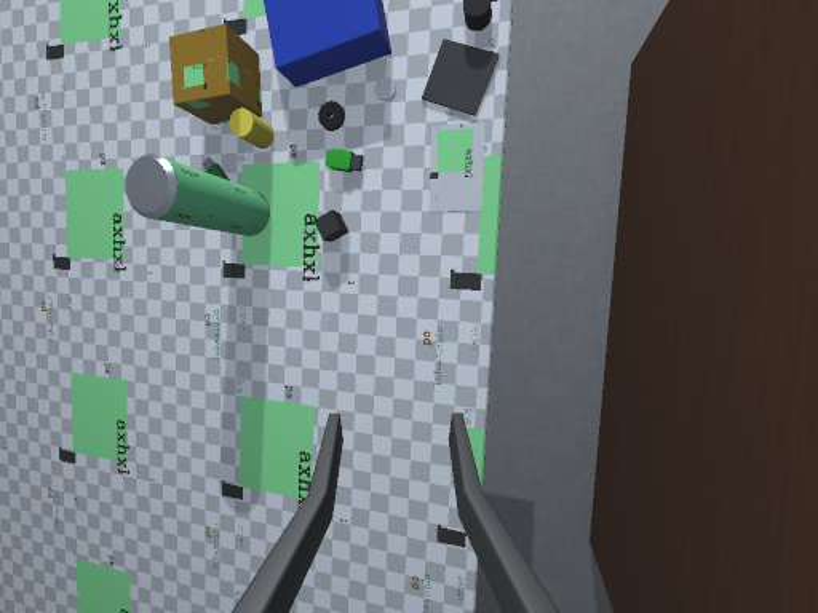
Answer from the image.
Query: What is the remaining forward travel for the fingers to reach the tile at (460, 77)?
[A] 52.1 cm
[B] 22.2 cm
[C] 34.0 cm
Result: [C]
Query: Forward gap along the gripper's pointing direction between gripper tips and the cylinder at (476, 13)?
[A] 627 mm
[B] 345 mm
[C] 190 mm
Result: [B]
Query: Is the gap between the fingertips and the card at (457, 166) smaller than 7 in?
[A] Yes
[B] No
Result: [B]
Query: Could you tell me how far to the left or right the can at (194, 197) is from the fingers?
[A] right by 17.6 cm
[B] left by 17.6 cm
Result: [B]
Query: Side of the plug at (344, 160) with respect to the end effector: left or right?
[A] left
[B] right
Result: [A]
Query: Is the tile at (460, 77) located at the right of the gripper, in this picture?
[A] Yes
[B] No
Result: [A]
